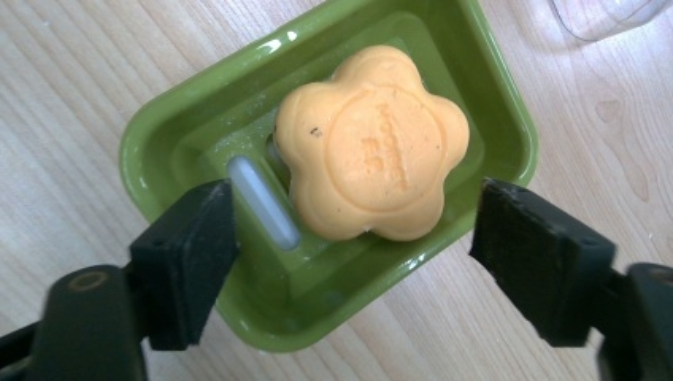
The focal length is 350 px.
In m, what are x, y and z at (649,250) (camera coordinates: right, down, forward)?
(0.171, 0.033, 0.187)

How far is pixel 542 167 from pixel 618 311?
126 mm

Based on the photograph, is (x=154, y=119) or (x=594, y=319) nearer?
(x=594, y=319)

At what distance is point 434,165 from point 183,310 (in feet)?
0.264

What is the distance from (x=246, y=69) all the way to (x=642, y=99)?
0.202m

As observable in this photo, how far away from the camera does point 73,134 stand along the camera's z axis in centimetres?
12.5

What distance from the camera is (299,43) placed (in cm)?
10.5

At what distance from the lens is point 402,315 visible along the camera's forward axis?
16.2cm

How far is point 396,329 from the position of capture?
162mm

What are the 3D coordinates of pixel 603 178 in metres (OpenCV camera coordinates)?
(0.140, -0.006, 0.179)

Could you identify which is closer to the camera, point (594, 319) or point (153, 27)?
point (594, 319)

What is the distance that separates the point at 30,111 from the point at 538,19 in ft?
0.710

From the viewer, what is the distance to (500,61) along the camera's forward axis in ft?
0.369

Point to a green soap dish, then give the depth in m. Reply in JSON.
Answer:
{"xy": [159, 157], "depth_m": 0.106}

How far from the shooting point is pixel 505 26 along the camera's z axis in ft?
0.526

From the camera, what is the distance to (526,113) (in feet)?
0.377

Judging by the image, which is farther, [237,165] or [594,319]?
[237,165]

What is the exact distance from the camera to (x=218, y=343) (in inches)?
5.70

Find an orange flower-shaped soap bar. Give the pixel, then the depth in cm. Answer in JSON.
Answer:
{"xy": [372, 142], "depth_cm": 10.5}
